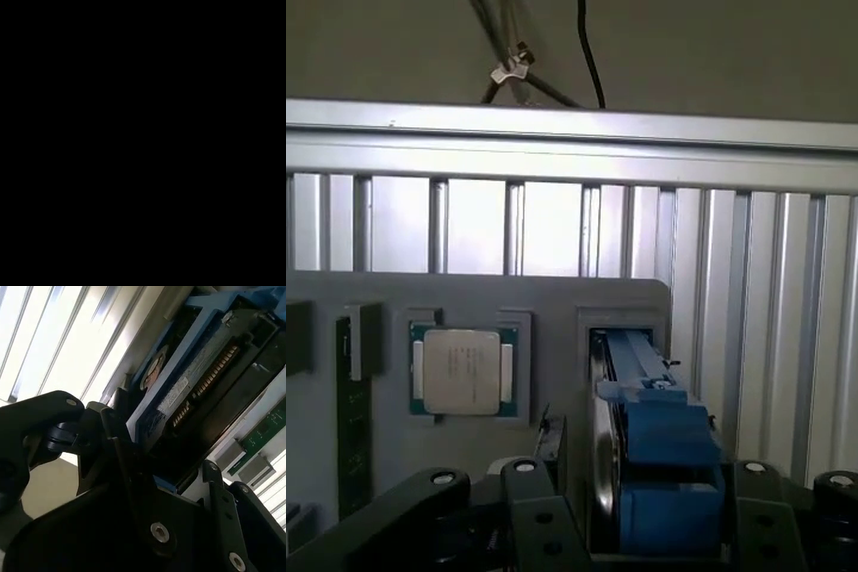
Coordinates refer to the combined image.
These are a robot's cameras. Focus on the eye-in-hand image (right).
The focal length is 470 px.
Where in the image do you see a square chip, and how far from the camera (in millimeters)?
(460, 372), 231 millimeters

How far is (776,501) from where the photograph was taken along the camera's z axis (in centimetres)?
9.2

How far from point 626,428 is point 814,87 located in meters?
1.182

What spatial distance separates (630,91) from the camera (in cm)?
104.9

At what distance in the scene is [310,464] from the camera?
0.245 metres

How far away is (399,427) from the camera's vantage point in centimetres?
24.4

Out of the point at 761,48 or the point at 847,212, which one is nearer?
the point at 847,212

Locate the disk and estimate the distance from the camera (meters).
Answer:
[639, 394], 0.118 meters

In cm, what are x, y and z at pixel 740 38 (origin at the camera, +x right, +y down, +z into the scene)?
(38.1, -55.9, 105.0)

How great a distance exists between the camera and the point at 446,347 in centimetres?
23.1

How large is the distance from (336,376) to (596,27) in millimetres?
1042

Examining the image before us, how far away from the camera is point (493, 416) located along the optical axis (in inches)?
9.43

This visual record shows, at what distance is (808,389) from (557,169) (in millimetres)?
180

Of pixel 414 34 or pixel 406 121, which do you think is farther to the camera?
pixel 414 34

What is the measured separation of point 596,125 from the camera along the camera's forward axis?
24.6cm

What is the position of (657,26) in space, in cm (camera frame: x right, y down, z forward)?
(19.1, -58.3, 105.1)

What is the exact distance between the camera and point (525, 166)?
248 mm

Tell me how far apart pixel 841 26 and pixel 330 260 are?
1236mm
